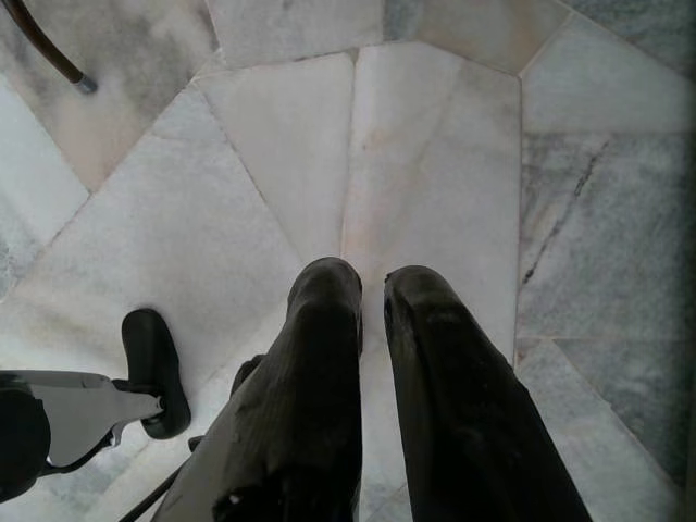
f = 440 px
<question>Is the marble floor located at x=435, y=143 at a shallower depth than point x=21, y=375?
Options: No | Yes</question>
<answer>No</answer>
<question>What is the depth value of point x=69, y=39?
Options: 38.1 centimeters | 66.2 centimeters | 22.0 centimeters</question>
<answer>66.2 centimeters</answer>
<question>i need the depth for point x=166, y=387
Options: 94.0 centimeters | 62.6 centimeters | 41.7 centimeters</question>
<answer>62.6 centimeters</answer>
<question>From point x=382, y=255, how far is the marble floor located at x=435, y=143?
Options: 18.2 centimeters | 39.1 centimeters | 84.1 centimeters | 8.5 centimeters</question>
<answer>18.2 centimeters</answer>
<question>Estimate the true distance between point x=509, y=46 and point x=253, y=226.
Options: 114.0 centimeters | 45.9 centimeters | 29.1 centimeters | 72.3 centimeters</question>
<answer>45.9 centimeters</answer>
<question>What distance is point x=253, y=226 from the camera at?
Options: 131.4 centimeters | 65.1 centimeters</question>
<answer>65.1 centimeters</answer>
